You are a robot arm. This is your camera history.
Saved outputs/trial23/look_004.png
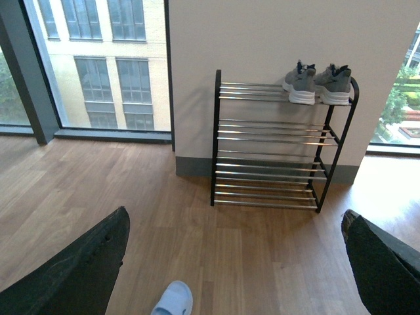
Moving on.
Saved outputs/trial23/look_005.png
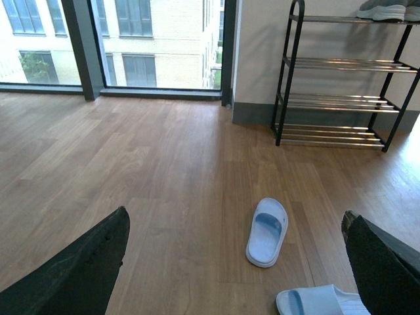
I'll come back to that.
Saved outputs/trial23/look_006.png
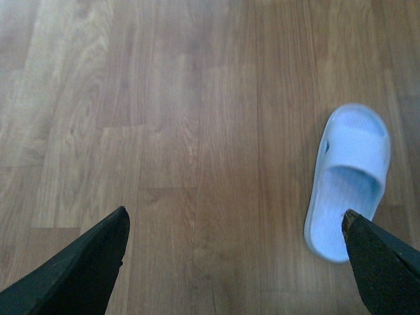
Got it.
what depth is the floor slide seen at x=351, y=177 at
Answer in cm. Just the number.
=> 39.2
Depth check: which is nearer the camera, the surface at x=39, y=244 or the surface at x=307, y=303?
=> surface at x=307, y=303
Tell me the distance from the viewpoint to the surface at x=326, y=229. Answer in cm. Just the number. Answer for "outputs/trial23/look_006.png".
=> 38.2
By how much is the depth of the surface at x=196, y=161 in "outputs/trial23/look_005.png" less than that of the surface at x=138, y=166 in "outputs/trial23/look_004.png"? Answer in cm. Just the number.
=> 30.1
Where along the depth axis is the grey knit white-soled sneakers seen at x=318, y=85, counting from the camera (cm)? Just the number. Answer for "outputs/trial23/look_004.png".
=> 84.9
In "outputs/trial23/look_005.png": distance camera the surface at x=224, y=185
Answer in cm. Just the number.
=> 92.4
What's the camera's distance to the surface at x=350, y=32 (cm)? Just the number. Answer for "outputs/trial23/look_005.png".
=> 105.6
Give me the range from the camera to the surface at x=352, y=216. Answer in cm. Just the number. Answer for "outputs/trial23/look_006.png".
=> 9.2
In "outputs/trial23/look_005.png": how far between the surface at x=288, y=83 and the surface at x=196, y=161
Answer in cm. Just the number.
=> 48.7
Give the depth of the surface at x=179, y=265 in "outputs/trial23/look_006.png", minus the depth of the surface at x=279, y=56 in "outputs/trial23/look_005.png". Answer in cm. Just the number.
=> -72.1
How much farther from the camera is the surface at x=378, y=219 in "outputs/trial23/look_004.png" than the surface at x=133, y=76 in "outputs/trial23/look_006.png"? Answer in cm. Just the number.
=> 47.7
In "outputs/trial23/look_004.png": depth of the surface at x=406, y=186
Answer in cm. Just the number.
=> 122.3
